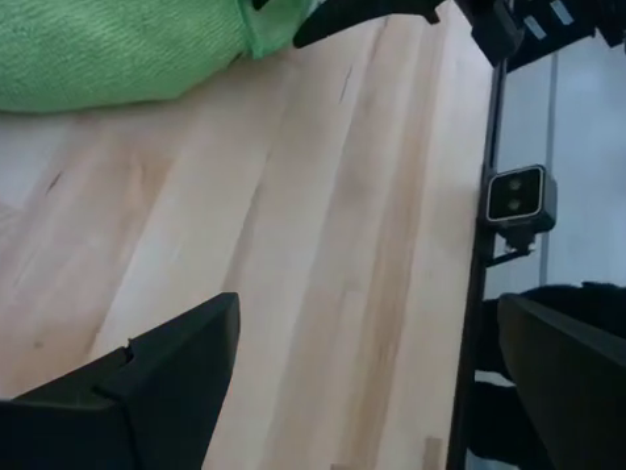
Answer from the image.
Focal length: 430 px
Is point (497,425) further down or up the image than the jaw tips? down
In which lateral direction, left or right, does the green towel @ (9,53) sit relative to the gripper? left
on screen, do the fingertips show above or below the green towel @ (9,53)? below
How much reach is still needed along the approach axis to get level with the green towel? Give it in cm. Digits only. 5.7
